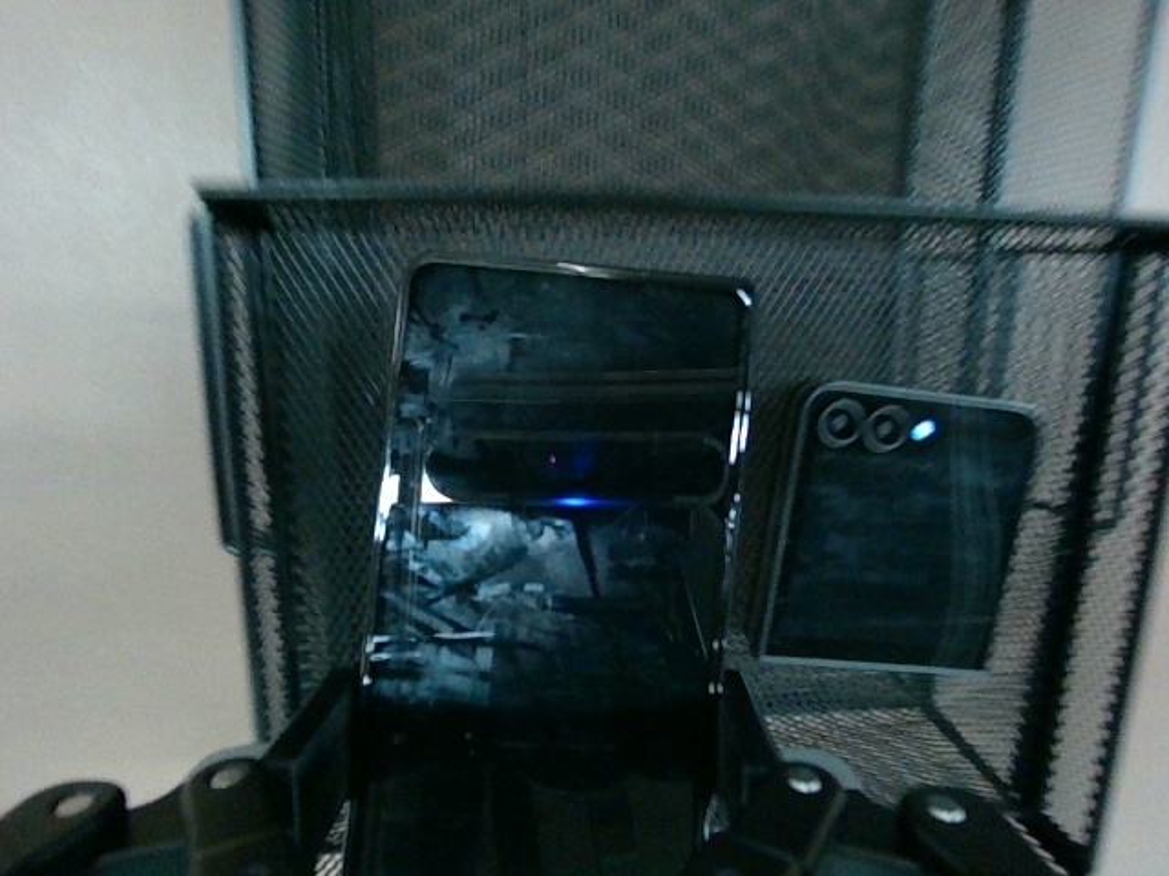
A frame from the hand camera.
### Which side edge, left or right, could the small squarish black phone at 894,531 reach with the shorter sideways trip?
right

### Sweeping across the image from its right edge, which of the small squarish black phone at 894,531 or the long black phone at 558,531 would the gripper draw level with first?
the small squarish black phone

